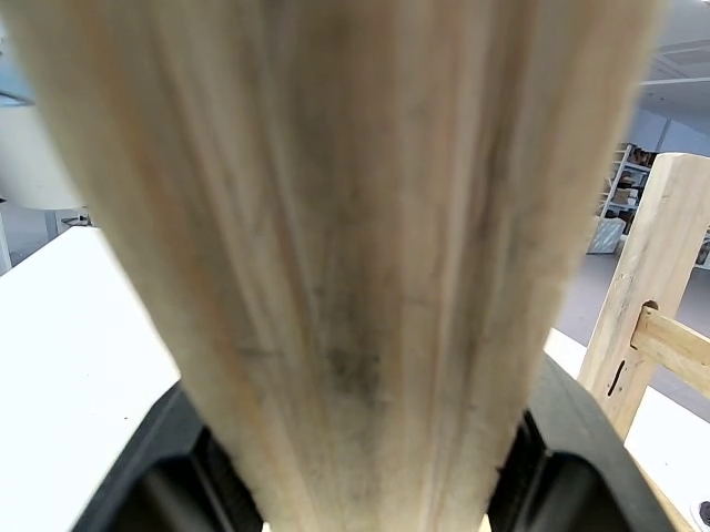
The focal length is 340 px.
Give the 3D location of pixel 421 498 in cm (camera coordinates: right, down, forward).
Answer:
(1.1, 4.4, 6.9)

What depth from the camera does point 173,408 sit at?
0.067 m

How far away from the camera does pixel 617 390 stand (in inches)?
9.42

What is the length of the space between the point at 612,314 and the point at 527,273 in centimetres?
22.4

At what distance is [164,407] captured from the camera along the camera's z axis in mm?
68

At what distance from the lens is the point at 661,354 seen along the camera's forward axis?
0.697ft

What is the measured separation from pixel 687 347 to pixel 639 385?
0.052 metres

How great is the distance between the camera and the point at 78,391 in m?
0.272

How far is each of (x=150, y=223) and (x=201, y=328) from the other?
0.019m

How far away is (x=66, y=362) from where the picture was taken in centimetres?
30.0

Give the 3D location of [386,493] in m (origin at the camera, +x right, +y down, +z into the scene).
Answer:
(0.004, 0.043, 0.069)

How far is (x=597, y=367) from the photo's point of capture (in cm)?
23.8

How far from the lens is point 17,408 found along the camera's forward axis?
0.807 ft

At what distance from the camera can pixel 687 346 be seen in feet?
0.658

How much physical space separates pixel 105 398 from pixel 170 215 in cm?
30.1

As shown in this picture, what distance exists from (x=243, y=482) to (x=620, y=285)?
0.256 metres

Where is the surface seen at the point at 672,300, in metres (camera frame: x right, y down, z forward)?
(0.202, 0.012, 0.223)
